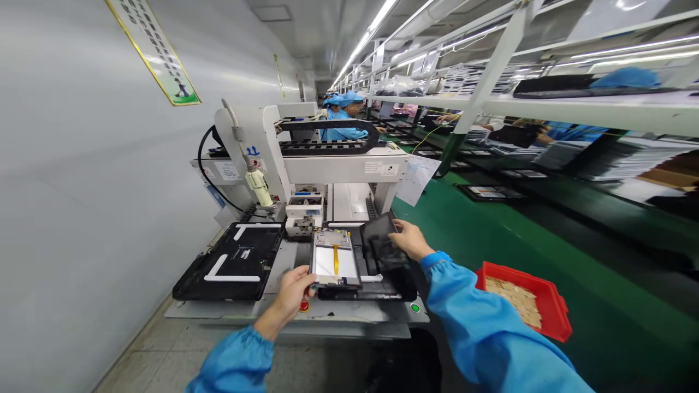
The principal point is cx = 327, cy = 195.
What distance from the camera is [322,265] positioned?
1.348ft

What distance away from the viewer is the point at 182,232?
4.109 ft

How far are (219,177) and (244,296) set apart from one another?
1.504ft

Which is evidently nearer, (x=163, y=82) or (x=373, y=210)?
(x=373, y=210)

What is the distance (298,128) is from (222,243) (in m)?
0.530

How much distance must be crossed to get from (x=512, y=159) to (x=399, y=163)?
1318 millimetres

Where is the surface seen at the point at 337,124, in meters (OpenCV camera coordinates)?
(0.026, -0.254, 0.467)

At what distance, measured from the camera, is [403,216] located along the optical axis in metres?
0.678

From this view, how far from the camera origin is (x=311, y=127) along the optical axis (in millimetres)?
473

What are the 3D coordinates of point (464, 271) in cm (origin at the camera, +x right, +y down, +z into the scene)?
(23.2, 17.2, 29.2)

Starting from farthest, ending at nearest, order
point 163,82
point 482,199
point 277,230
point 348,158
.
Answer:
point 163,82, point 482,199, point 277,230, point 348,158

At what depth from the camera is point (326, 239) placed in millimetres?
483

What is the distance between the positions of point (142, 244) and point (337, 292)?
1.645 metres

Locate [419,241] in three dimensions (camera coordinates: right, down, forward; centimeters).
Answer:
(19.6, 13.3, 37.1)

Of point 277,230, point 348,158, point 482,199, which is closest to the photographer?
point 348,158

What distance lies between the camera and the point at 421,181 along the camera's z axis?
1.793 ft

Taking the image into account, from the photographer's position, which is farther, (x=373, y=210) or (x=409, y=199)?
(x=373, y=210)

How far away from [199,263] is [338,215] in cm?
51.3

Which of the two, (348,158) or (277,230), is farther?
(277,230)

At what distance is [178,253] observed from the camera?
49.15 inches

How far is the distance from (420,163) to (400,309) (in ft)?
1.728

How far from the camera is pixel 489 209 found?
2.293ft

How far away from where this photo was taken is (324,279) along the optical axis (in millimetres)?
376
